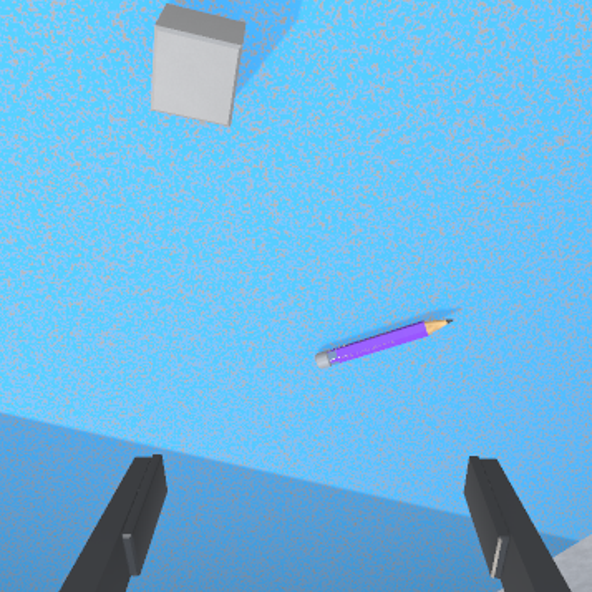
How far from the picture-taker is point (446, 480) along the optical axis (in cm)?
46.1

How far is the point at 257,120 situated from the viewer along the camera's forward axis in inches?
10.27

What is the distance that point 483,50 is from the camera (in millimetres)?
243

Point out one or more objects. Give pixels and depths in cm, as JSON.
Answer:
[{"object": "pencil", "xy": [378, 342], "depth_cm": 34.3}, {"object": "cube", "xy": [196, 65], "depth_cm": 21.4}]

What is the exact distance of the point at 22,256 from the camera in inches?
12.06

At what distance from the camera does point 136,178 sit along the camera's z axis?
0.278m

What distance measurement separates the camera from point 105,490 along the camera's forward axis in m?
0.457
